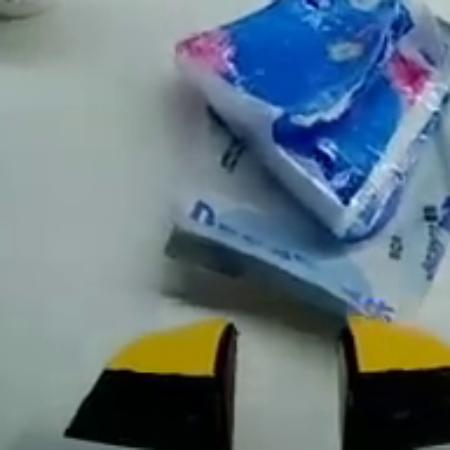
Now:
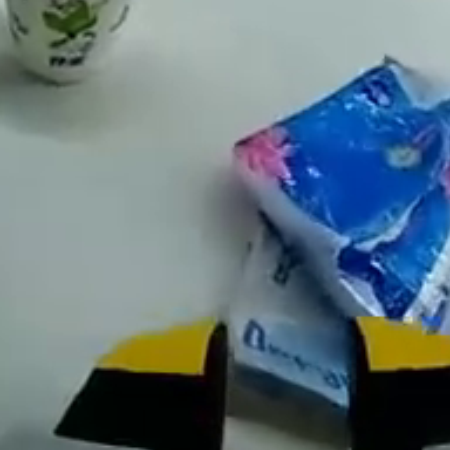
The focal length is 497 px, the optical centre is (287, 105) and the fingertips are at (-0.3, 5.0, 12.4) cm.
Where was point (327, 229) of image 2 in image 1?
[263, 104]
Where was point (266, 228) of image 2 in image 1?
[212, 121]
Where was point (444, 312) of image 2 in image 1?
[399, 197]
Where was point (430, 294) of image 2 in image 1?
[382, 177]
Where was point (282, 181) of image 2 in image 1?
[224, 75]
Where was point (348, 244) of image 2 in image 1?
[282, 115]
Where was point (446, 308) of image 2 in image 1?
[401, 192]
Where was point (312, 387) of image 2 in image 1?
[262, 257]
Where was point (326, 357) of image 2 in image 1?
[278, 236]
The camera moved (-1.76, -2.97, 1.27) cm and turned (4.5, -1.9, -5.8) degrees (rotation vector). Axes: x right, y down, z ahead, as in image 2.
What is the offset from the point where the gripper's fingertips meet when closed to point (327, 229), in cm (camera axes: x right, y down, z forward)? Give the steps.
Match in image 1: (263, 104)
Lens distortion: small
With the camera's turn undone = (263, 104) rotated by (-4.5, 1.9, 5.8) degrees = (278, 141)
Parallax in y = 141 - 229 = -88 px
Pixels from centre = 141 - 105 = 36 px
Depth = (focal length * move down - pixels from centre * move ahead) / parallax = (497 * (-2.97) - 36 * 1.27) / (-88) = (-1476.09 - 45.72) / (-88) = -1521.81 / (-88) = 17.3 cm
Right of the camera = (x - centre x) * depth / focal length = (327 - 287) * 17.3 / 497 = 1.4 cm
Down from the camera = (y - centre y) * depth / focal length = (229 - 105) * 17.3 / 497 = 4.3 cm
Offset = (right, down, depth) - fingertips = (1.4, 4.3, 17.3) - (-0.3, 5.0, 12.4) = (1.7, -0.7, 4.9) cm
If I closed now, would that point be between the fingertips? no
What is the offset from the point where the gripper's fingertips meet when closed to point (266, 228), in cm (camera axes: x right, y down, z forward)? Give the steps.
Match in image 1: (212, 121)
Lens distortion: small
With the camera's turn undone = (212, 121) rotated by (-4.5, 1.9, 5.8) degrees = (225, 153)
Parallax in y = 153 - 228 = -75 px
Pixels from centre = 153 - 105 = 48 px
Depth = (focal length * move down - pixels from centre * move ahead) / parallax = (497 * (-2.97) - 48 * 1.27) / (-75) = (-1476.09 - 60.96) / (-75) = -1537.05 / (-75) = 20.5 cm
Right of the camera = (x - centre x) * depth / focal length = (266 - 287) * 20.5 / 497 = -0.9 cm
Down from the camera = (y - centre y) * depth / focal length = (228 - 105) * 20.5 / 497 = 5.1 cm
Offset = (right, down, depth) - fingertips = (-0.9, 5.1, 20.5) - (-0.3, 5.0, 12.4) = (-0.6, 0.1, 8.1) cm
If I closed now, would that point be between the fingertips? no
